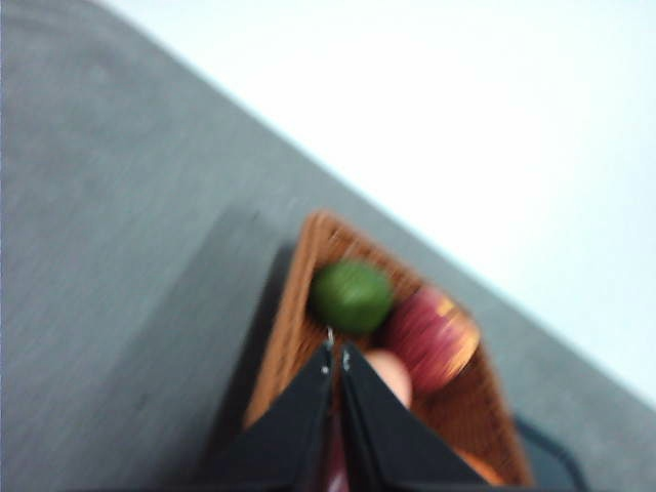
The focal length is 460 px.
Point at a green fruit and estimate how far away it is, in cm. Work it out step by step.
Pixel: (351, 296)
Endpoints: (336, 329), (366, 261)
Apparent size = √((366 − 336)² + (329 − 261)²) = 74 px
Actual size ≈ 6.0 cm
Depth = focal length × actual size / apparent size = 460 × 6.0 / 74 = 37.3 cm
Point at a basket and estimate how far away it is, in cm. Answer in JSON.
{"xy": [297, 317], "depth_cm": 26.8}
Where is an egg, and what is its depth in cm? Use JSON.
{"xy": [394, 375], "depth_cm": 32.0}
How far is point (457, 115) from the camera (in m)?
0.703
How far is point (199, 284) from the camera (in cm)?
34.0
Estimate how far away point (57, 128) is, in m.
0.374
